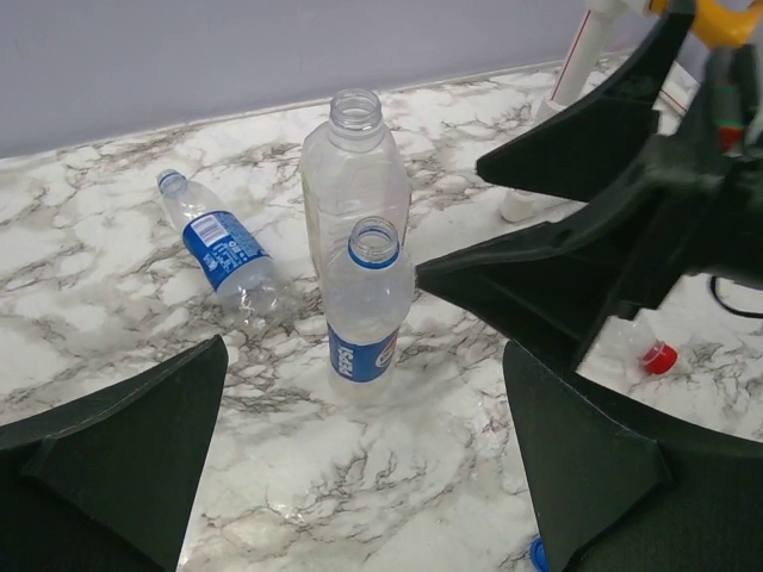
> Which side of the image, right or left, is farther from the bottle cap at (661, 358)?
Left
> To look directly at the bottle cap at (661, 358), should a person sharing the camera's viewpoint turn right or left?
Right
